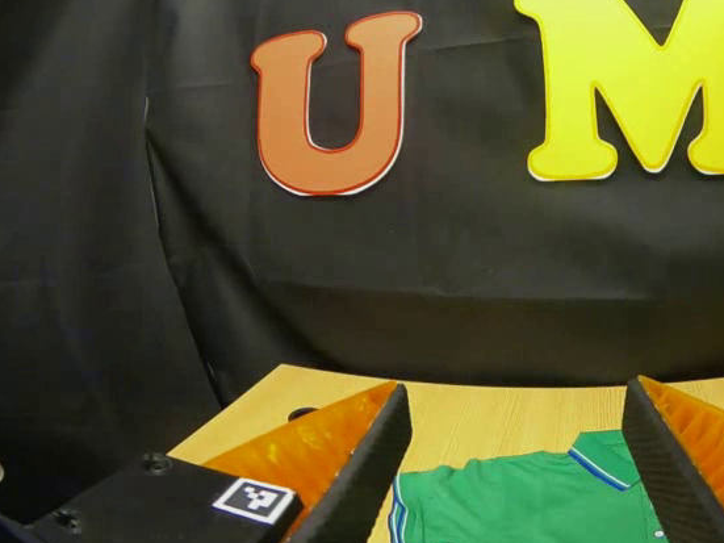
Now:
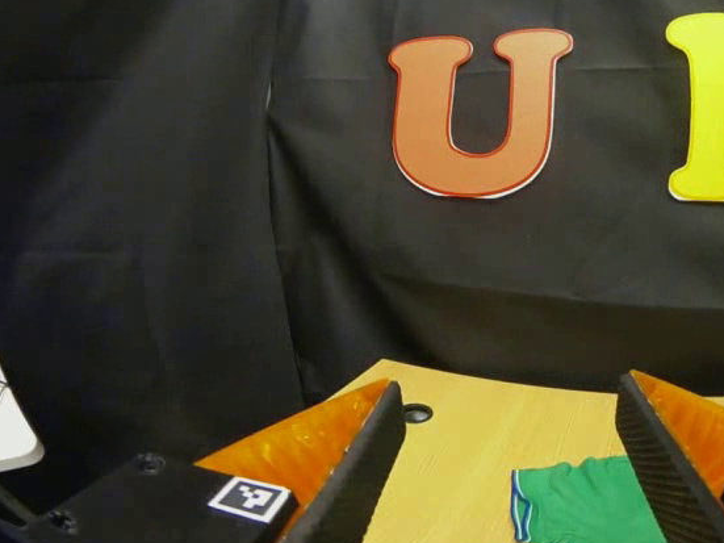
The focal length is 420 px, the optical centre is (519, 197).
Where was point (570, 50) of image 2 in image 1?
[419, 31]
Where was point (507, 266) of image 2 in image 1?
[374, 263]
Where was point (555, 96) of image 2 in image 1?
[405, 81]
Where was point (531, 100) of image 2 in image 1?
[382, 87]
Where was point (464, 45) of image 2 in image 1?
[318, 38]
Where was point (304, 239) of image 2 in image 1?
[194, 250]
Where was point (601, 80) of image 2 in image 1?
[453, 59]
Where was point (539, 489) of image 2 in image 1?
[419, 494]
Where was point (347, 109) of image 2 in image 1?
[216, 115]
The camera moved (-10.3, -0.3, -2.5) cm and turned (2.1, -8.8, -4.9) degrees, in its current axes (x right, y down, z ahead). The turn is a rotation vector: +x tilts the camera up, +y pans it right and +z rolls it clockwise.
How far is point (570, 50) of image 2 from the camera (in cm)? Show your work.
Same point in image 1: (419, 31)
Lens distortion: too large to triangulate
Depth ≈ 53.5 cm
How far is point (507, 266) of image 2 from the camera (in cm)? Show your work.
Same point in image 1: (374, 263)
Lens distortion: too large to triangulate
Depth ≈ 58.3 cm
